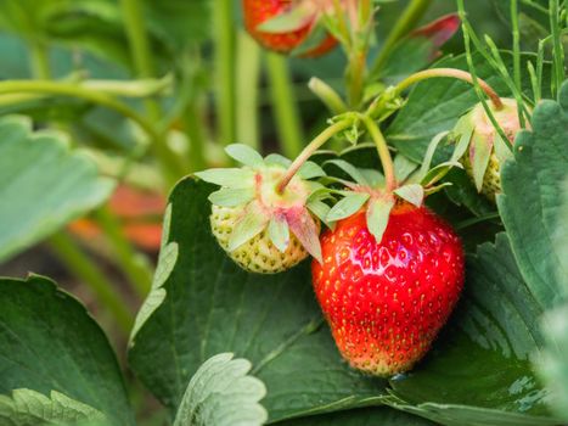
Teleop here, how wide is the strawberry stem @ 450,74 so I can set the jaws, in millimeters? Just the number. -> 2
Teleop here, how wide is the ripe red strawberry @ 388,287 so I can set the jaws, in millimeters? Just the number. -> 31
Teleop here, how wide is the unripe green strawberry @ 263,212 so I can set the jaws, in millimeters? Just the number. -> 27
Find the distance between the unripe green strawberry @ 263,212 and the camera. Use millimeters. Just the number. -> 359
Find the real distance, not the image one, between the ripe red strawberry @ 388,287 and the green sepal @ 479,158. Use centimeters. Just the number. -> 3.4
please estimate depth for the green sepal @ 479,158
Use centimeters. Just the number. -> 36.0
